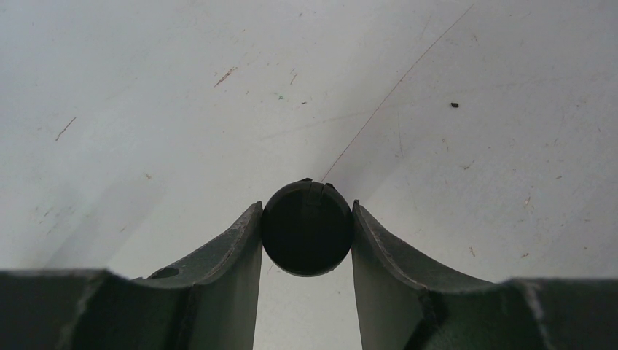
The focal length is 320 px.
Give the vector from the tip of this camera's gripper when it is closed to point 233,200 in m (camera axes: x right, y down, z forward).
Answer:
(-0.059, 0.003, 0.095)

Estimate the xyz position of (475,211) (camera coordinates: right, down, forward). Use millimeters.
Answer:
(122, 27, 232)

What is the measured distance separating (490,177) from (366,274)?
0.173 meters

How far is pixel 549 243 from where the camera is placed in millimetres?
227

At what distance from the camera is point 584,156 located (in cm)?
23.1

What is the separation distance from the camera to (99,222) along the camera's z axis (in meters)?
0.250

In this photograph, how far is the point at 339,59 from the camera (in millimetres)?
249

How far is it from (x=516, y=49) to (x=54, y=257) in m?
0.400

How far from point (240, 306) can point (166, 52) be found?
241 mm

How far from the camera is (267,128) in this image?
24.8 centimetres

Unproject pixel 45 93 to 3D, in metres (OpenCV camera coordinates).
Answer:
(-0.225, -0.069, 0.263)

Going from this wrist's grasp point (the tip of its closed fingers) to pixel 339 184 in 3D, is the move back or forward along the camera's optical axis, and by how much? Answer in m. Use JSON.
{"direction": "forward", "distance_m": 0.091}

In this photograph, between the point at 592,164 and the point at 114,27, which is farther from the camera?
the point at 114,27

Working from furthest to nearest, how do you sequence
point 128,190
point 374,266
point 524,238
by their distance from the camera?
point 128,190 → point 524,238 → point 374,266

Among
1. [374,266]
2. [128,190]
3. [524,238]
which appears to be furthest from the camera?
[128,190]

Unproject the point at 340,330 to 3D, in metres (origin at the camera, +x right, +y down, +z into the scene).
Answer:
(0.022, 0.115, 0.231)

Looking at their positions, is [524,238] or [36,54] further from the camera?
[36,54]

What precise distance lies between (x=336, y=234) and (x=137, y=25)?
0.254 metres

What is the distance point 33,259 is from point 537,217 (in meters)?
0.392

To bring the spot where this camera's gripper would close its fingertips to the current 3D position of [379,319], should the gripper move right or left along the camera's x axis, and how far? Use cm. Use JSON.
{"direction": "right", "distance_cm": 2.1}

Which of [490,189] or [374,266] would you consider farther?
[490,189]

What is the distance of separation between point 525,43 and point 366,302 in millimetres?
246

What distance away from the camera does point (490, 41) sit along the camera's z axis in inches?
9.55

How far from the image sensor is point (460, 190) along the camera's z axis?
23.4 cm

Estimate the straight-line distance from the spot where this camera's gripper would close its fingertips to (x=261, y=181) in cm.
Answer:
10.3

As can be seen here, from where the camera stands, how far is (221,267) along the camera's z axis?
0.253 feet

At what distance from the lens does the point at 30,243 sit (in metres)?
0.252
